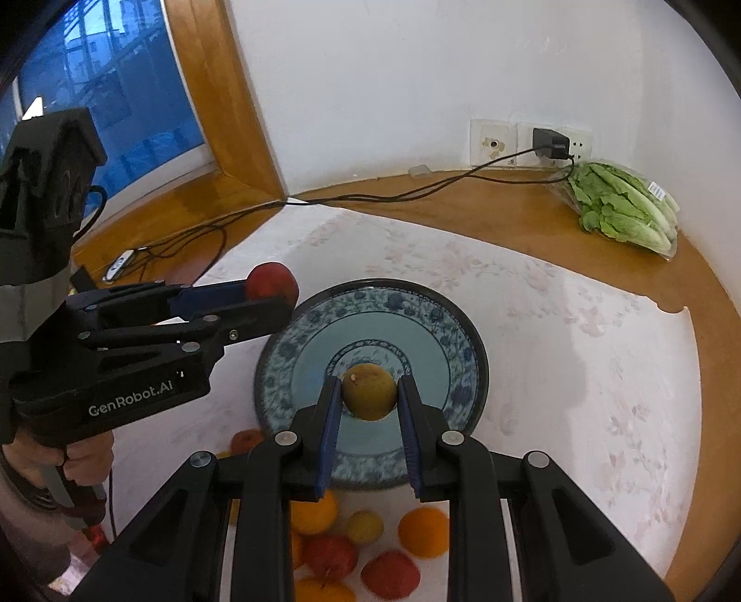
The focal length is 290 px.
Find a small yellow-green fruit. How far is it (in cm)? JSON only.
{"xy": [369, 387], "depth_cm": 11.1}
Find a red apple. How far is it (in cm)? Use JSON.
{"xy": [271, 279], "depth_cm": 15.0}
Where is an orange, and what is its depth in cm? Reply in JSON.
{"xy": [423, 527], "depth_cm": 12.1}
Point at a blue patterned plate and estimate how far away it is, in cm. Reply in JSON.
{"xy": [402, 327], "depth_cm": 23.7}
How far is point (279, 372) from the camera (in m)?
0.221
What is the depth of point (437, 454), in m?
0.074
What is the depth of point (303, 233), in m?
0.365
